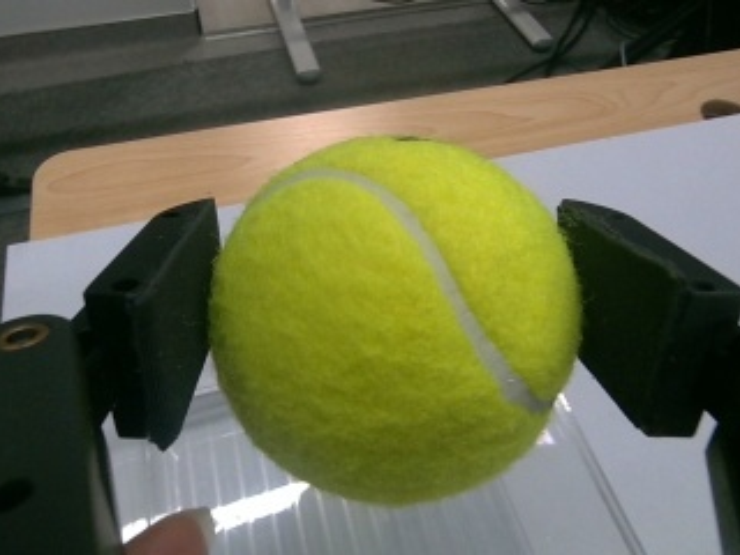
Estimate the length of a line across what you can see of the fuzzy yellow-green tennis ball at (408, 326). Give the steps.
Physical size ≈ 6.5 cm
Opposite edges: (230, 237), (552, 398)
Size in pixels = √((552 − 230)² + (398 − 237)²) = 360 px
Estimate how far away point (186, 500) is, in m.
0.212
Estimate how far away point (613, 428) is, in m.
0.240
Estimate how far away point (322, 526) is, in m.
0.209
